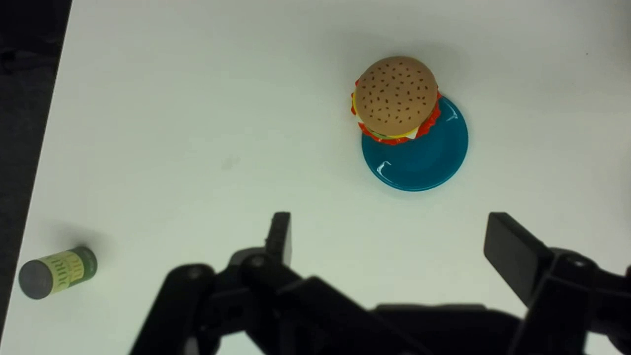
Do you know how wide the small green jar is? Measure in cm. 4.2
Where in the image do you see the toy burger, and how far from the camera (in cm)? (397, 96), 29.0 cm
